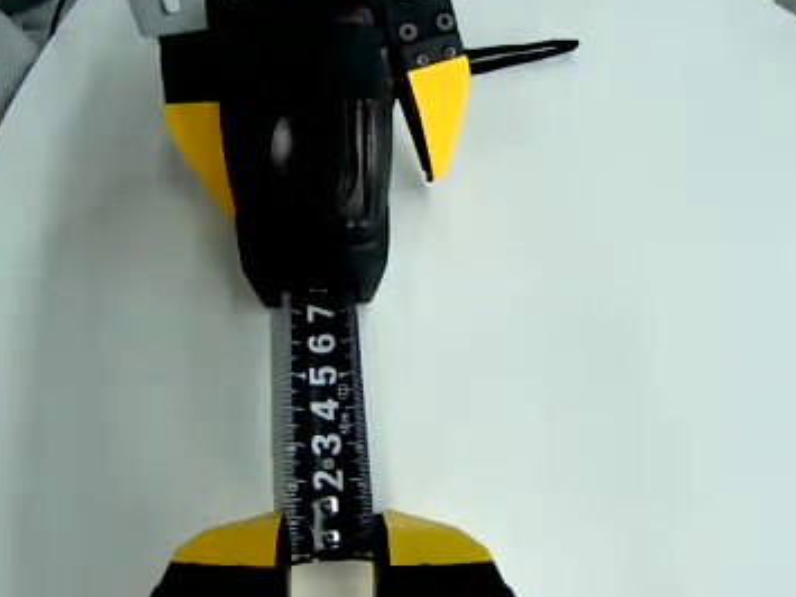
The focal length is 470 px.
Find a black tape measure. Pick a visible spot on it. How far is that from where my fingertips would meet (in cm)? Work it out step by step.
Where the fingertips would meet: pixel (348, 510), depth ≈ 12.5 cm
Black tape measure: pixel (324, 418), depth ≈ 12.5 cm
Forward = object depth − fingertip depth = 12.5 − 12.5 = 0.0 cm
Right of the fingertips ≈ -0.7 cm
Down from the fingertips ≈ -2.8 cm
Straight-line distance = √(forward² + right² + down²) = √(0.0² + (-0.7)² + (-2.8)²) = 2.9 cm
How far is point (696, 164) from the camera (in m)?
0.194
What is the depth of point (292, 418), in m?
0.125
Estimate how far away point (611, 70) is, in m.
0.230
